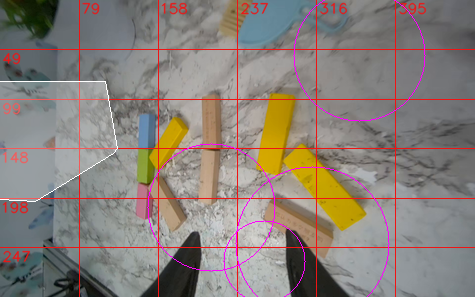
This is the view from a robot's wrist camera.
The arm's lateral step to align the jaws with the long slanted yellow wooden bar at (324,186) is 9.2 cm to the right.
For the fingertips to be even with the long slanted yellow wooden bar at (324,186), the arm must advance 8.3 cm.
